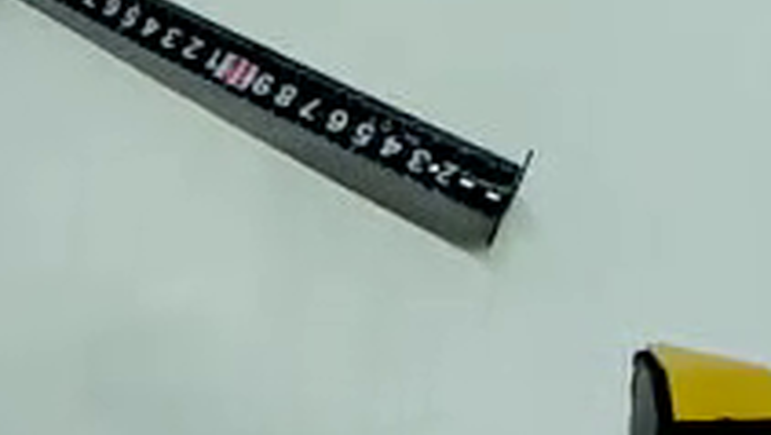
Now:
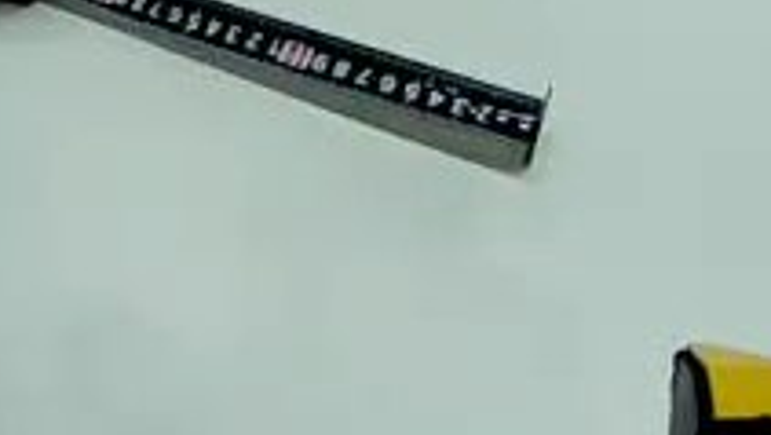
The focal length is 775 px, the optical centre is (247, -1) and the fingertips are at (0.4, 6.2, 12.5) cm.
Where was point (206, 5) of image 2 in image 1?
[145, 0]
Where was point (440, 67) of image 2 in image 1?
[399, 109]
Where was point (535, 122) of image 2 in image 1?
[506, 193]
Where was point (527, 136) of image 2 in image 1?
[494, 209]
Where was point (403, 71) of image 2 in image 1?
[356, 107]
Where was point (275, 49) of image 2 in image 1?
[214, 62]
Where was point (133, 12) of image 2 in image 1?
out of view
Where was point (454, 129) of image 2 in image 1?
[410, 189]
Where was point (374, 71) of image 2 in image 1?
[322, 103]
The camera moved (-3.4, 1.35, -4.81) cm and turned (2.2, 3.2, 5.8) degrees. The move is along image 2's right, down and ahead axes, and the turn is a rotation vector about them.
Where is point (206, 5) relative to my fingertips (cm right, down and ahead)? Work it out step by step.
Match in image 1: (145, 0)
Lens distortion: small
Without the rotation = (145, 0) rotated by (-2.2, -3.2, -5.8) degrees = (103, 42)
Shift in x = 103 − 206 = -103 px
Pixels from centre = 103 − 247 = -144 px
Depth = (focal length × move right − pixels from centre × move ahead) ÷ shift = (775 × (-3.4) − (-144) × (-4.81)) ÷ (-103) = (-2635 − 692.64) ÷ (-103) = -3327.64 ÷ (-103) = 32.3 cm
Right of the camera = (x − centre x) × depth ÷ focal length = (206 − 247) × 32.3 ÷ 775 = -1.7 cm
Down from the camera = (y − centre y) × depth ÷ focal length = (5 − (-1)) × 32.3 ÷ 775 = 0.3 cm
Offset = (right, down, depth) − fingertips = (-1.7, 0.3, 32.3) − (0.4, 6.2, 12.5) = (-2.1, -5.9, 19.8) cm
Between the fingers? no
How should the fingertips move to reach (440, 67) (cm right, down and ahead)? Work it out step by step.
Match in image 1: (399, 109)
Lens distortion: small
Without the rotation = (399, 109) rotated by (-2.2, -3.2, -5.8) degrees = (367, 125)
Shift in x = 367 − 440 = -73 px
Pixels from centre = 367 − 247 = 120 px
Depth = (focal length × move right − pixels from centre × move ahead) ÷ shift = (775 × (-3.4) − 120 × (-4.81)) ÷ (-73) = (-2635 − (-577.2)) ÷ (-73) = -2057.8 ÷ (-73) = 28.2 cm
Right of the camera ≈ 7.2 cm
Down from the camera ≈ 2.5 cm
Offset = (right, down, depth) − fingertips = (7.2, 2.5, 28.2) − (0.4, 6.2, 12.5) = (6.8, -3.7, 15.7) cm
Between the fingers? no
